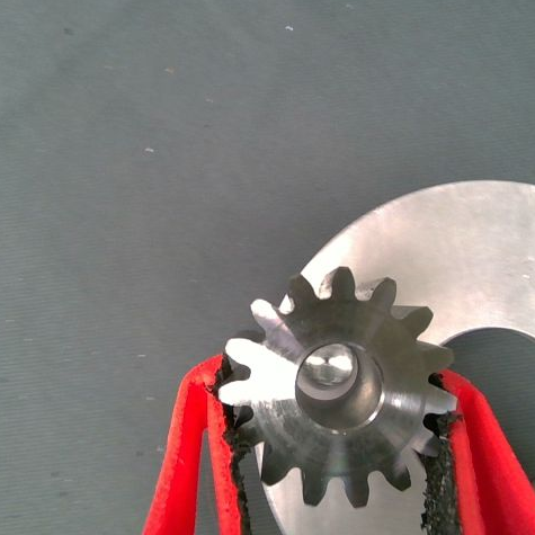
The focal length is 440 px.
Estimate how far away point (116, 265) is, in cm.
13.2
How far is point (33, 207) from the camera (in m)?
0.133
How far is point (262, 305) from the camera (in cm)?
8.0
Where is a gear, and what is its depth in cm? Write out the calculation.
Location: (337, 393)
Endpoints: (289, 284), (388, 480)
Apparent size = √((388 - 289)² + (480 - 284)²) = 220 px
Physical size ≈ 3.9 cm
Depth = focal length · physical size / apparent size = 440 · 3.9 / 220 = 7.8 cm
